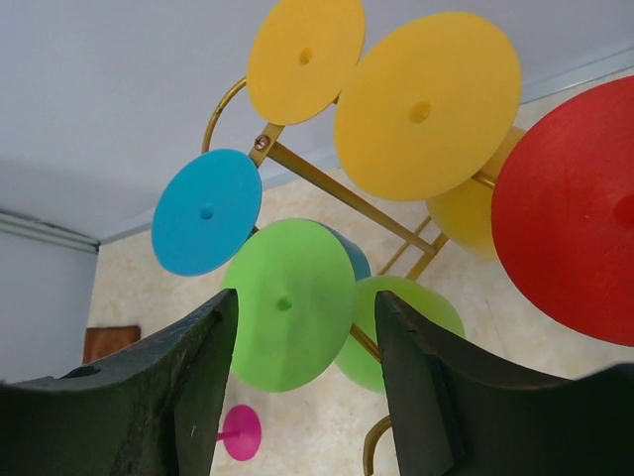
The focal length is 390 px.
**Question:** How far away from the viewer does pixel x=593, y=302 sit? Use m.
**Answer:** 0.107 m

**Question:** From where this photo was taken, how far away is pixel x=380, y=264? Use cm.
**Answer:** 51.8 cm

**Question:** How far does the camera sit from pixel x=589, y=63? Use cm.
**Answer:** 44.7 cm

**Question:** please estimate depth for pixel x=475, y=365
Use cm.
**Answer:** 7.6 cm

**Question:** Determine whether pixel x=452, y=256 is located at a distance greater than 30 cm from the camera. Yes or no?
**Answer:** yes

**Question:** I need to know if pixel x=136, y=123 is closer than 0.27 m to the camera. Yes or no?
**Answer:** no

